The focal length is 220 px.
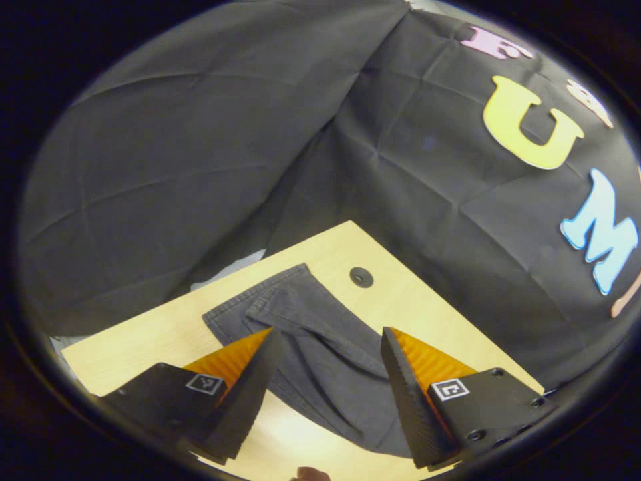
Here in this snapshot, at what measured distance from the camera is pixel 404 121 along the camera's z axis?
25.34 inches

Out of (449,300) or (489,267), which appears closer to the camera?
(489,267)

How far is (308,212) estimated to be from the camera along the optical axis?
3.945 feet

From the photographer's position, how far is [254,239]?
1392 mm

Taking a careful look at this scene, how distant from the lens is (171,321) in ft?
0.88

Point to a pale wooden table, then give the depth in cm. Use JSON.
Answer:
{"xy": [416, 300], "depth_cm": 48.9}

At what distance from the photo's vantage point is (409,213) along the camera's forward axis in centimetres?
73.3

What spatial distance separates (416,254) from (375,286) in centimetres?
34.1

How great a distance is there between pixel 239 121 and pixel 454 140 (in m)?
0.78

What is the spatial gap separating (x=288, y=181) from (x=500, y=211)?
104.8 centimetres

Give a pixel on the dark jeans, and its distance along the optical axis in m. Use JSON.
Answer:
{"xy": [322, 361], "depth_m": 0.293}

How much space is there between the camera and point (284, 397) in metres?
0.23

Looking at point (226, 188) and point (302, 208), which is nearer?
point (226, 188)

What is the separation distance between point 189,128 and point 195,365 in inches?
31.89

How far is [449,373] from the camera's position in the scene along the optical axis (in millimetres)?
71

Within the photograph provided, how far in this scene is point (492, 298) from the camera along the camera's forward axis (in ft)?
1.70

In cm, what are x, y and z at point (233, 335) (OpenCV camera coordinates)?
(-14.0, 16.7, 28.6)

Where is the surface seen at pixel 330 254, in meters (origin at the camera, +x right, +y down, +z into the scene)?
(0.024, 0.040, 0.528)

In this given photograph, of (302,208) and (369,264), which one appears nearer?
(369,264)
